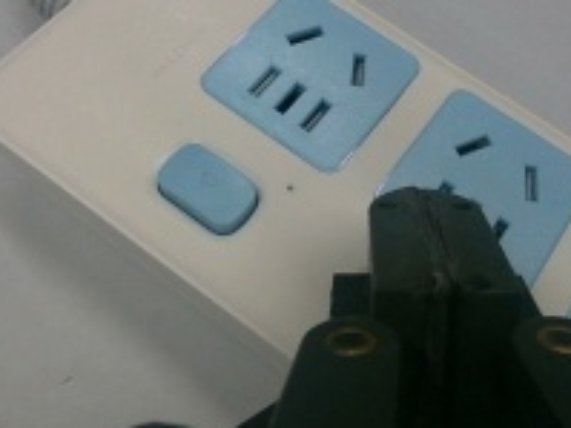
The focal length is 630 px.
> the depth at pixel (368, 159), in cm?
Close to 12.1 centimeters.
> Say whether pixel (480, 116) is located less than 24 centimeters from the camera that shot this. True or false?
true
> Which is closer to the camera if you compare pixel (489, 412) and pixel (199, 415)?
Pixel (489, 412) is closest.
